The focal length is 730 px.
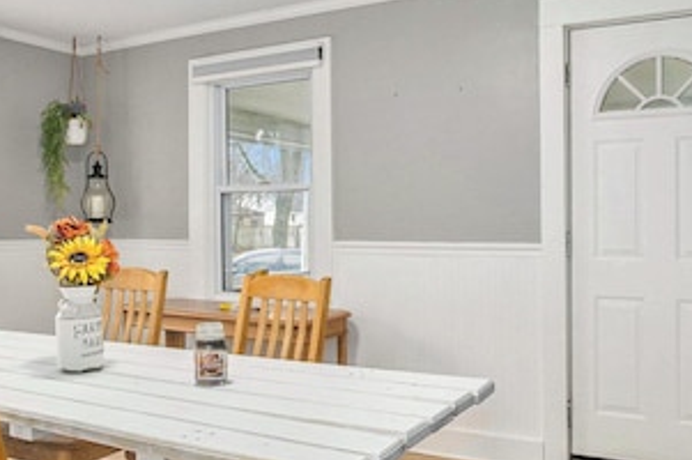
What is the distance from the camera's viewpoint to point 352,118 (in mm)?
3911

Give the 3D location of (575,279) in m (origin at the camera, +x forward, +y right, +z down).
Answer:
(3.36, 1.07, 0.23)

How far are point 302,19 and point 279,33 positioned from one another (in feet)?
0.56

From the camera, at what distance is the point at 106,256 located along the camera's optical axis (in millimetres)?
2250

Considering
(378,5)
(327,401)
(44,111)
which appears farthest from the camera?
(44,111)

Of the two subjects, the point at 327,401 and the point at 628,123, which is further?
the point at 628,123

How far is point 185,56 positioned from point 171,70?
0.46 feet

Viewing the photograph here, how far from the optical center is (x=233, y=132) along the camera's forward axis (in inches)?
178

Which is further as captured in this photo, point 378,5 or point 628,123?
point 378,5

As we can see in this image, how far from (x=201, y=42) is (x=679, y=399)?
329 cm

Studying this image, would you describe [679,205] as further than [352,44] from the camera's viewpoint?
No

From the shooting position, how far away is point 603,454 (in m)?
3.33

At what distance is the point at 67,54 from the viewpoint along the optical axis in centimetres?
487

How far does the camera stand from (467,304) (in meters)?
3.59

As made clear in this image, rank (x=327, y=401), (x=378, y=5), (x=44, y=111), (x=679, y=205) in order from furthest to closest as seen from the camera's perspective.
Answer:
(x=44, y=111) → (x=378, y=5) → (x=679, y=205) → (x=327, y=401)

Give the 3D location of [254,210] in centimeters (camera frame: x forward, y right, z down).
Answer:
(441, -55, -12)

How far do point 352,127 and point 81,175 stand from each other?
2.09 meters

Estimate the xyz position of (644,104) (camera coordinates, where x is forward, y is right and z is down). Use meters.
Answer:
(3.21, 1.34, -0.56)

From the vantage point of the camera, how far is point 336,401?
1858mm

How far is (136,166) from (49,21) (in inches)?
39.7

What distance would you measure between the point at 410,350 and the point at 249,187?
142cm

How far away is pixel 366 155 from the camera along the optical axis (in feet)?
12.7

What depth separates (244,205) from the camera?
4457mm
